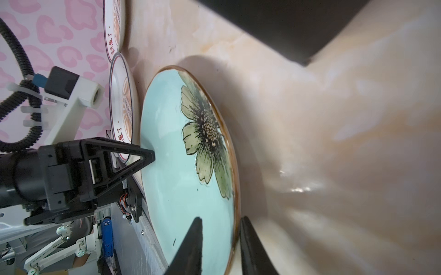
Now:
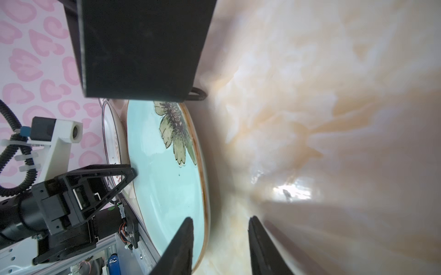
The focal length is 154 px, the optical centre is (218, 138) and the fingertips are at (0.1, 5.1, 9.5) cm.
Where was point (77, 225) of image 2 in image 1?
[85, 200]
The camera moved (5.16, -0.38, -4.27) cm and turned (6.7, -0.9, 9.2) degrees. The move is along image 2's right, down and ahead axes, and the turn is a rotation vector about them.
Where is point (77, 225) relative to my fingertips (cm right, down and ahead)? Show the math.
Same point in image 1: (85, 200)
Lens distortion: small, but non-square pixels can throw off triangulation
Depth by eye ≈ 20.2 cm
Right of the camera ≈ -18.6 cm
Down from the camera ≈ 10.7 cm
From the fingertips = (right, down, depth) − fingertips = (-18.6, 10.7, 20.2) − (0.1, 5.1, 9.5) = (-18.7, 5.6, 10.7) cm
Would closing now pinch that exact spot? no
